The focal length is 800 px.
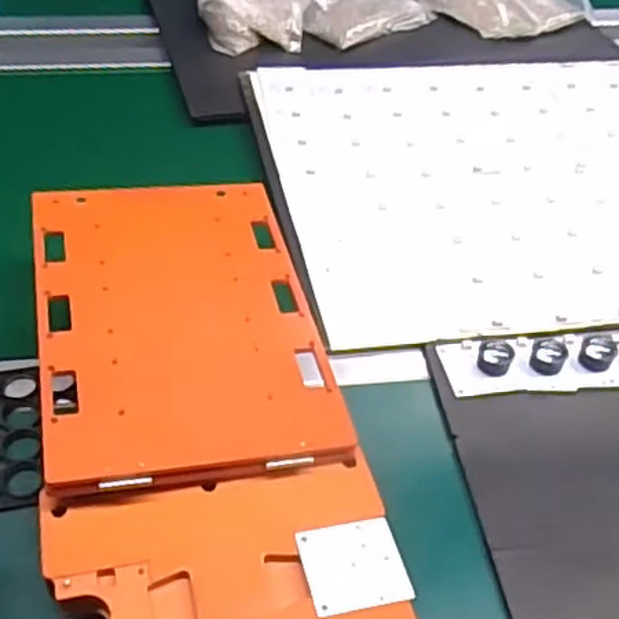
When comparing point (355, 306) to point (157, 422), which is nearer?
point (157, 422)

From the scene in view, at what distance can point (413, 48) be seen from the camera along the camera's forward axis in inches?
33.28

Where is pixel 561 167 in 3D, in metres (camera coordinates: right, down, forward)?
(0.220, -0.124, 0.713)

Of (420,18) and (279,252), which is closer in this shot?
(279,252)

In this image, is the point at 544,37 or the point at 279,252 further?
the point at 544,37

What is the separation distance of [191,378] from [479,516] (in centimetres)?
17.7

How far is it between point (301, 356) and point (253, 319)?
0.038 metres

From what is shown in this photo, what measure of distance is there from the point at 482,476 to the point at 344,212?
25.3 cm

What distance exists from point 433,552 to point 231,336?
16.4 cm

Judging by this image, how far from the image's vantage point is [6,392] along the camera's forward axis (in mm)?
483

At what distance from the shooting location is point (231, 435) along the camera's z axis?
16.48 inches

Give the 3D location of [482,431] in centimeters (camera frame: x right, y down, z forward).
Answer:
(10.4, 7.3, 48.9)

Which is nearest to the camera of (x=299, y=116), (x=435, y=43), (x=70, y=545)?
(x=70, y=545)

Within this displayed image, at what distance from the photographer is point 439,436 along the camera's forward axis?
487 millimetres

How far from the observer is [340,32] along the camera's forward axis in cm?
84.3

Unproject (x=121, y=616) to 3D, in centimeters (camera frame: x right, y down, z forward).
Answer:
(-8.5, 14.0, 36.0)

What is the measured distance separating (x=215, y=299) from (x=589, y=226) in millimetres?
334

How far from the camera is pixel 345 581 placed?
380 millimetres

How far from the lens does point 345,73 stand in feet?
2.590

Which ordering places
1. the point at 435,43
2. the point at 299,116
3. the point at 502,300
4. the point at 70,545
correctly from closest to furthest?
the point at 70,545
the point at 502,300
the point at 299,116
the point at 435,43

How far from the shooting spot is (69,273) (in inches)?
19.00

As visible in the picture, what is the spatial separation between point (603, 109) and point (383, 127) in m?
0.219

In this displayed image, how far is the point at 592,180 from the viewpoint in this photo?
698 millimetres
